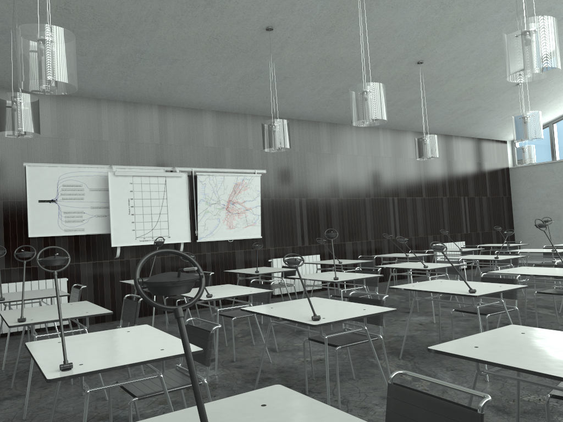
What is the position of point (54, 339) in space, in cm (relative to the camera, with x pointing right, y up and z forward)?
(-132, -74, 282)

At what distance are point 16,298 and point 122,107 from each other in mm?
3421

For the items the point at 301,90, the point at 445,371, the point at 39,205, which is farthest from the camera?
the point at 301,90

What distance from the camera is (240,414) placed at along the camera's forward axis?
1.54m

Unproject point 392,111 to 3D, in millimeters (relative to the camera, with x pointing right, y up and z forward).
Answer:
(2223, 1981, 9735)

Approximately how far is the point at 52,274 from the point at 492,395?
5.61 m

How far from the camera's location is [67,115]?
6871 millimetres

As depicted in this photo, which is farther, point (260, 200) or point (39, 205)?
point (260, 200)

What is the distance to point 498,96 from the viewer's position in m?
10.1

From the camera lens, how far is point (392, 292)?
8541mm

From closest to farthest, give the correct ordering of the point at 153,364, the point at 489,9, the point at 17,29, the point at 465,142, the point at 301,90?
the point at 17,29, the point at 153,364, the point at 489,9, the point at 301,90, the point at 465,142

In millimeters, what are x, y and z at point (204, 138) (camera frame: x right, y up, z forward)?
(-1272, 1200, 8031)

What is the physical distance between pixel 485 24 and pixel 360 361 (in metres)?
5.73

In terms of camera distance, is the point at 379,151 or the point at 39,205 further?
the point at 379,151

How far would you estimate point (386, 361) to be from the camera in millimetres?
3518

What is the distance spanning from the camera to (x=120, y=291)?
7100mm

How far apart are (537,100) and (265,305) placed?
31.7 feet

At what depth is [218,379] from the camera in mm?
4075

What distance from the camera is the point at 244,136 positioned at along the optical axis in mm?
8464

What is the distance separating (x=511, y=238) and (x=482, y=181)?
1.85m

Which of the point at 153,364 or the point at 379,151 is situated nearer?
the point at 153,364

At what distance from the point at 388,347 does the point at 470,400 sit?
8.69 ft

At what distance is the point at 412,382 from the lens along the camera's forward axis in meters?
3.75
